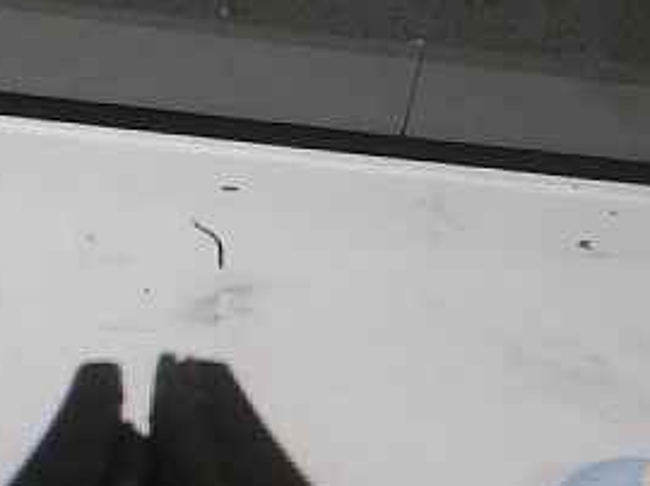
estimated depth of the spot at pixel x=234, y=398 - 4 inches
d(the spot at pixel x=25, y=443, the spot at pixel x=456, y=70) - 11 inches
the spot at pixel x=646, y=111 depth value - 21 inches
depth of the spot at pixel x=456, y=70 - 21 inches
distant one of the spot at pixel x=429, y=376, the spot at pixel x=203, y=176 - the spot at pixel x=203, y=176
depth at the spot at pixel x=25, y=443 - 14 inches
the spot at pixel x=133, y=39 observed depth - 20 inches
